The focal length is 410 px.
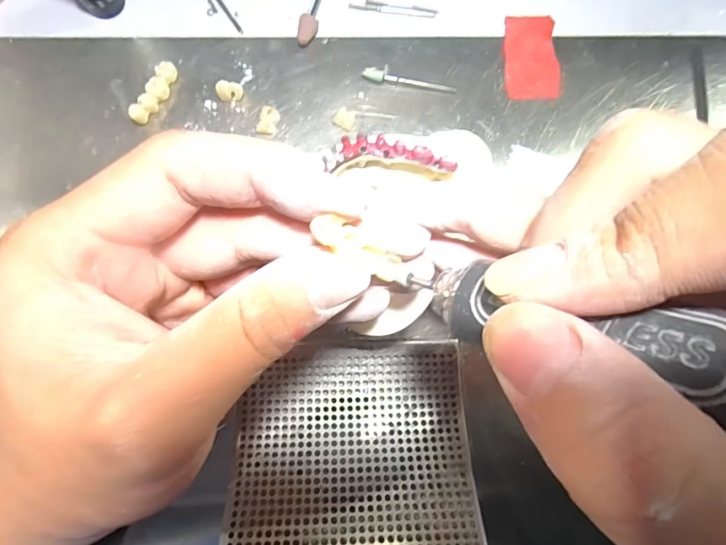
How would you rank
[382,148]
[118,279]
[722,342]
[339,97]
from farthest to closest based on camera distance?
1. [339,97]
2. [382,148]
3. [118,279]
4. [722,342]

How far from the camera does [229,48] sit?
0.21 meters

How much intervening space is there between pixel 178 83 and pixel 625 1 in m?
0.23

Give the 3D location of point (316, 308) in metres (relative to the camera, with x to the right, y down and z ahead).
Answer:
(-0.012, 0.009, 0.107)

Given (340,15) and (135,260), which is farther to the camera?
(340,15)

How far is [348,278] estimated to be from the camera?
10.7cm

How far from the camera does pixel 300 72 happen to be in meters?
0.21

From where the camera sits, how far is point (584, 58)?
21.1 centimetres

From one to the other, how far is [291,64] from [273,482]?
192 mm

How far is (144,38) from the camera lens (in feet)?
0.67

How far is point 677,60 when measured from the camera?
212 mm

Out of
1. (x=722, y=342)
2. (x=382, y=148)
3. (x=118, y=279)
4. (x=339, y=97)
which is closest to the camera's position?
(x=722, y=342)

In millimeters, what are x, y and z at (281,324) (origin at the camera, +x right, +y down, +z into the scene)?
(-20, 13, 103)

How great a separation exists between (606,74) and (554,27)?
35mm

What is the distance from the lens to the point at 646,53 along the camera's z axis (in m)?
0.21

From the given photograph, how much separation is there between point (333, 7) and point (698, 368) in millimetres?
218

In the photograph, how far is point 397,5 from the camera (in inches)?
8.31

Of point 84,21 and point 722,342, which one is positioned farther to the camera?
point 84,21

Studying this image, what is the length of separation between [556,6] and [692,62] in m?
0.07

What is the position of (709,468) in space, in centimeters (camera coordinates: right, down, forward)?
(4.4, 2.5, 5.3)

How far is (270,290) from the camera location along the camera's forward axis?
0.10 meters
